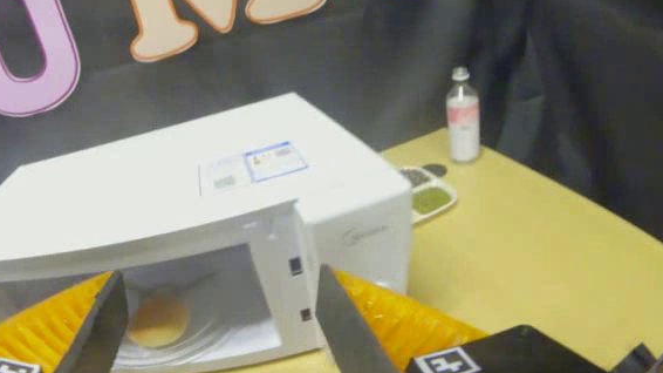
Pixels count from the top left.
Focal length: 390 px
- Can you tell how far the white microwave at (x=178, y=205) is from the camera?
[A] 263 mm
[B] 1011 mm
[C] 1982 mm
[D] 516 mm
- A
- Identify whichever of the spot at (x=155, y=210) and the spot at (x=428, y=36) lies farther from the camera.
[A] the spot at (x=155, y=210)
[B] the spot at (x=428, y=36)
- B
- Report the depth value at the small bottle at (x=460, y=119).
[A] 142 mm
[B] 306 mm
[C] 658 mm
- C
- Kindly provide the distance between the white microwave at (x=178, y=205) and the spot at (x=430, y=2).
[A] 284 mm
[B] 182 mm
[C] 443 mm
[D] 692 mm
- D
